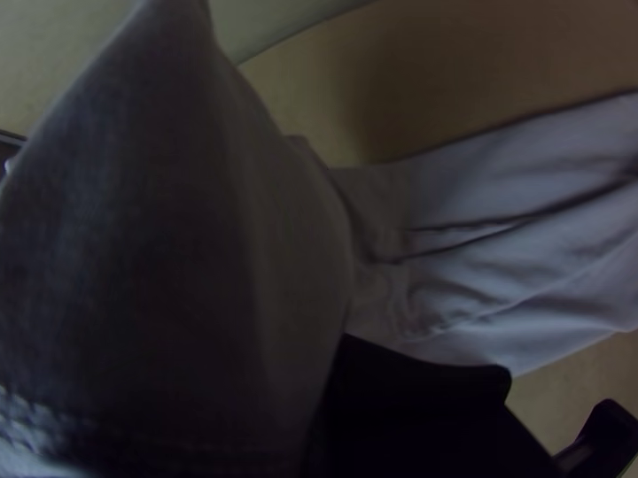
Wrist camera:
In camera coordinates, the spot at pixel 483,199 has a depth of 22.3 centimetres.
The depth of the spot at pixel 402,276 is 21.0 centimetres.
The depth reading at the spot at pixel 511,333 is 20.5 centimetres.
